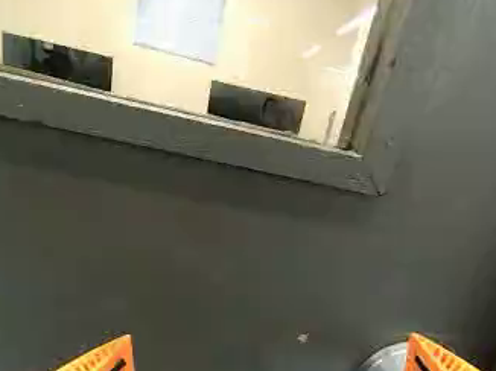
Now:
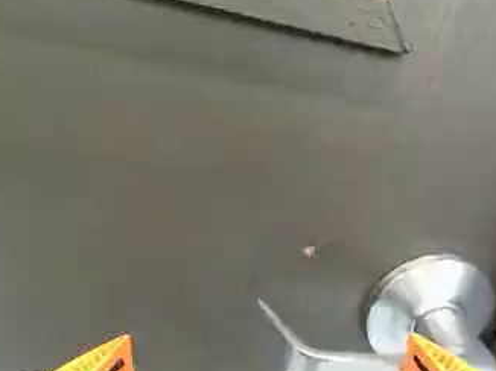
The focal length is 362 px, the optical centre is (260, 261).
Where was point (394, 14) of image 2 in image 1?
[369, 169]
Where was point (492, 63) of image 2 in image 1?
[448, 200]
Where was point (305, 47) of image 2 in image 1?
[298, 189]
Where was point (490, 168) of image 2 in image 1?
[451, 277]
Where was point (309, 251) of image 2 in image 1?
[303, 338]
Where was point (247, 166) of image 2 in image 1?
[250, 275]
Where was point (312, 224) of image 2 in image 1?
[303, 319]
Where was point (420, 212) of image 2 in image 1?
[394, 310]
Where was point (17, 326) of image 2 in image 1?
out of view
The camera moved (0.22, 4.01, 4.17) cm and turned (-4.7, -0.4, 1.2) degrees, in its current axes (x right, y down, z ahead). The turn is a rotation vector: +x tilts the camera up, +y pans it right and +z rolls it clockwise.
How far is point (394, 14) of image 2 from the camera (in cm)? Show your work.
Same point in image 1: (369, 169)
Lens distortion: small
Corrected for the turn = (369, 169) rotated by (4.7, 0.4, -1.2) degrees = (372, 134)
Shift in y = 134 - 14 = 120 px
Pixels from centre = 134 - 261 = -127 px
Depth = (focal length * move down - pixels from centre * move ahead) / shift = (362 * 4.01 - (-127) * 4.17) / 120 = (1451.62 - (-529.59)) / 120 = 1981.21 / 120 = 16.5 cm
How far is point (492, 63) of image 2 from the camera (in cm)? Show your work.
Same point in image 1: (448, 200)
Lens distortion: small
Corrected for the turn = (448, 200) rotated by (4.7, 0.4, -1.2) degrees = (453, 165)
Shift in y = 165 - 63 = 102 px
Pixels from centre = 165 - 261 = -96 px
Depth = (focal length * move down - pixels from centre * move ahead) / shift = (362 * 4.01 - (-96) * 4.17) / 102 = (1451.62 - (-400.32)) / 102 = 1851.94 / 102 = 18.2 cm
